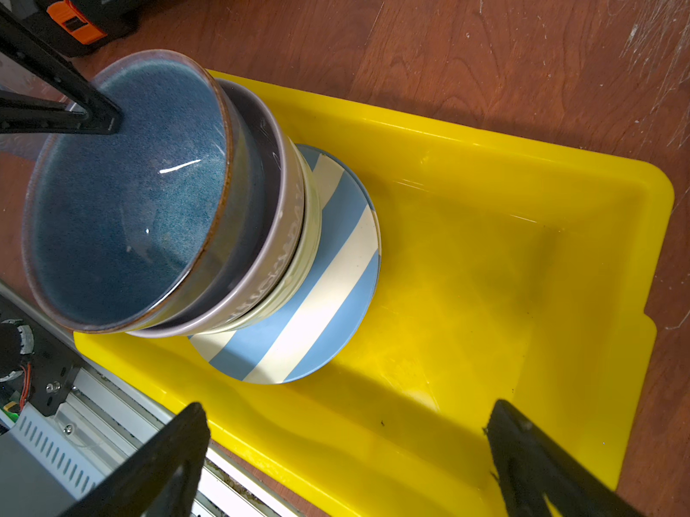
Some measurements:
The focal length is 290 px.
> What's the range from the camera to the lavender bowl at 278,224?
15.4cm
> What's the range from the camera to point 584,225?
21.4cm
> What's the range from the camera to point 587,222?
21.0cm
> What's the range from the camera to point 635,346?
15.1cm
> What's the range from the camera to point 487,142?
18.3cm
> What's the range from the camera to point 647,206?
15.8cm
